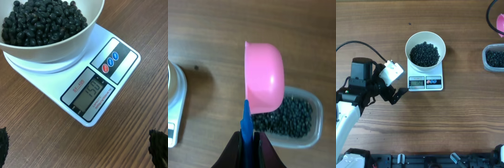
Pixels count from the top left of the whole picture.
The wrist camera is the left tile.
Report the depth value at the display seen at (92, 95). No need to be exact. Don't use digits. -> Twenty-three centimetres.
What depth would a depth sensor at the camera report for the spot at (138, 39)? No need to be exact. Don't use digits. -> Twenty-nine centimetres.
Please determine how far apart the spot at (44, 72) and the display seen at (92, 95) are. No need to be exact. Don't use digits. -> Eight centimetres.
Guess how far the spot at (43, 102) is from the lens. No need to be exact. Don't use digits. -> Twenty-four centimetres.
